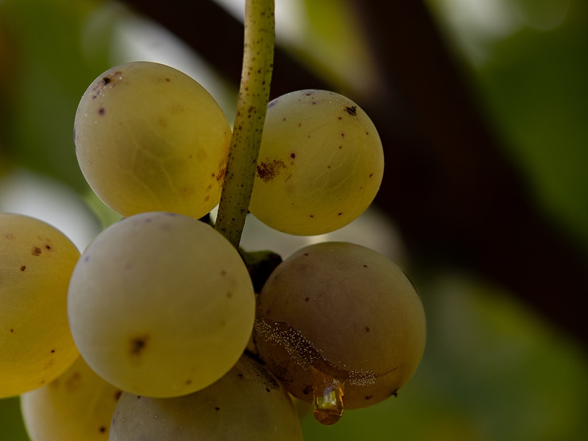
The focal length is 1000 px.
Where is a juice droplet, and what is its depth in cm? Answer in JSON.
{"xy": [327, 397], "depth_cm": 8.4}
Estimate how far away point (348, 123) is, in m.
0.087
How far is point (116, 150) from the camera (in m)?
0.082
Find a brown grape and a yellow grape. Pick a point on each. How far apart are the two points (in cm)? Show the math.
Brown grape: at (340, 327), depth ~ 8.5 cm
Yellow grape: at (161, 304), depth ~ 7.3 cm
Gap across the image ~ 1.5 cm
Depth gap = 8.5 - 7.3 = 1.2 cm
Distance = sqrt(gap across the image**2 + depth gap**2) = sqrt(1.5**2 + 1.2**2) = 1.9 cm
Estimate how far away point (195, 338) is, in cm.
7.4
